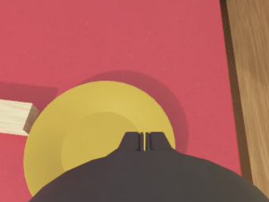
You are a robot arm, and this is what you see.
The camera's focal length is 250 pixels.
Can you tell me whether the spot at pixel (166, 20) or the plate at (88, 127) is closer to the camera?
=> The plate at (88, 127)
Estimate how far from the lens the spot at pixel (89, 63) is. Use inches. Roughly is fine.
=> 16 in
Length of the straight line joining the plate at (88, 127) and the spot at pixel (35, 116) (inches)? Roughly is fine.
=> 3 in
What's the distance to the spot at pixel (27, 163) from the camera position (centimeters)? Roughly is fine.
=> 31 cm
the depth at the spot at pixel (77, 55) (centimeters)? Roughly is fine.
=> 40 cm
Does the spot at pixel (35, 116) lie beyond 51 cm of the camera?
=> No
